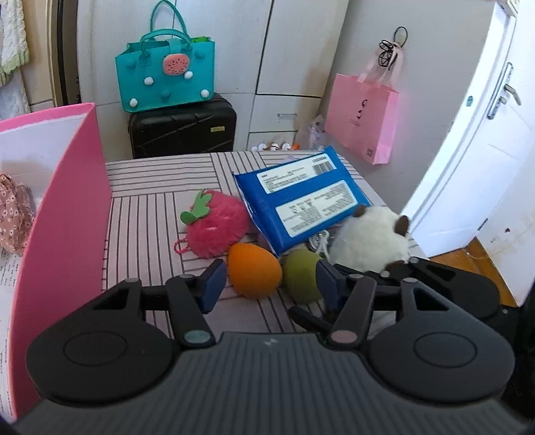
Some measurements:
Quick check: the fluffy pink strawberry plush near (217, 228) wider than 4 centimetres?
Yep

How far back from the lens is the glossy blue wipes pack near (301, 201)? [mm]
About 230 millimetres from the camera.

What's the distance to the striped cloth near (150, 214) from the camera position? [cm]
23.8 centimetres or so.

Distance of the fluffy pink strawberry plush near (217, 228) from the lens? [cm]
Approximately 20.4 centimetres.

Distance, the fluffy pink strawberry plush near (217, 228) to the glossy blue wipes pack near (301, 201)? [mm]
My estimate is 80 millimetres.

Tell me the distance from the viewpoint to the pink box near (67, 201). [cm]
Estimated at 11.9 centimetres.

